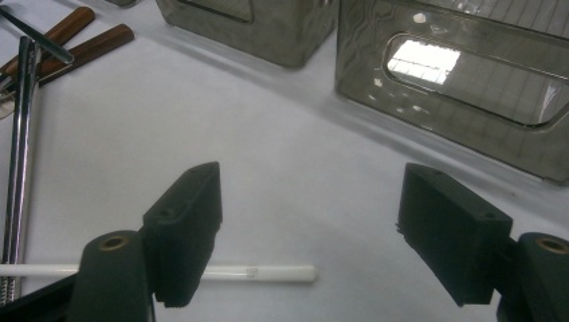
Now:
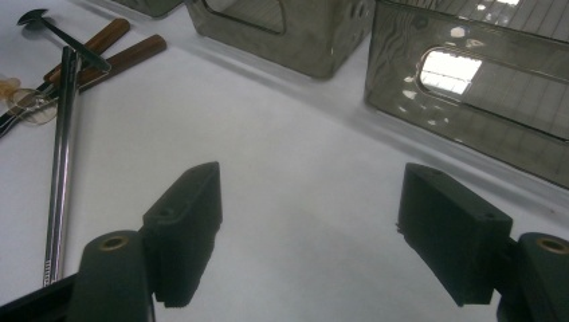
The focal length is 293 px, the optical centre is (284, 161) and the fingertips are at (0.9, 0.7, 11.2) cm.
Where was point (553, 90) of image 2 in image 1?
[517, 77]
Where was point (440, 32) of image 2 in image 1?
[404, 18]
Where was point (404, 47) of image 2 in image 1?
[370, 34]
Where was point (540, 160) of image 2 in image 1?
[502, 145]
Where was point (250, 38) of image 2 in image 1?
[219, 27]
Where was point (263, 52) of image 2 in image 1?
[233, 42]
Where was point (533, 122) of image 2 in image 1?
[497, 109]
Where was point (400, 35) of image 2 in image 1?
[366, 22]
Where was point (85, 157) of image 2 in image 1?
[46, 154]
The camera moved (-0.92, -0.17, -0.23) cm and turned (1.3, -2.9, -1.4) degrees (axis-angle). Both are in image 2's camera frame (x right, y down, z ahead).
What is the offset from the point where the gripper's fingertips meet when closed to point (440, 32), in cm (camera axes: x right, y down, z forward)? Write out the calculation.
Match in image 1: (404, 18)
Lens distortion: small
Without the rotation = (404, 18) rotated by (-1.3, 2.9, 1.4) degrees = (424, 26)
Parallax in x = 424 - 440 = -16 px
Pixels from centre = 424 - 284 = 140 px
Depth = (focal length * move right - pixels from centre * move ahead) / parallax = (293 * (-0.92) - 140 * (-0.23)) / (-16) = (-269.56 - (-32.2)) / (-16) = -237.36 / (-16) = 14.8 cm
Right of the camera ~ 8.0 cm
Down from the camera ~ -6.6 cm
Offset = (right, down, depth) - fingertips = (8.0, -6.6, 14.8) - (0.9, 0.7, 11.2) = (7.1, -7.3, 3.6) cm
Between the fingers? no
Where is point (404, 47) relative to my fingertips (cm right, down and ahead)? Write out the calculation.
Match in image 1: (370, 34)
Lens distortion: small
Without the rotation = (370, 34) rotated by (-1.3, 2.9, 1.4) degrees = (388, 42)
Parallax in x = 388 - 404 = -16 px
Pixels from centre = 388 - 284 = 104 px
Depth = (focal length * move right - pixels from centre * move ahead) / parallax = (293 * (-0.92) - 104 * (-0.23)) / (-16) = (-269.56 - (-23.92)) / (-16) = -245.64 / (-16) = 15.4 cm
Right of the camera = (x - centre x) * depth / focal length = (404 - 284) * 15.4 / 293 = 6.3 cm
Down from the camera = (y - centre y) * depth / focal length = (47 - 161) * 15.4 / 293 = -6.0 cm
Offset = (right, down, depth) - fingertips = (6.3, -6.0, 15.4) - (0.9, 0.7, 11.2) = (5.4, -6.7, 4.2) cm
Between the fingers? no
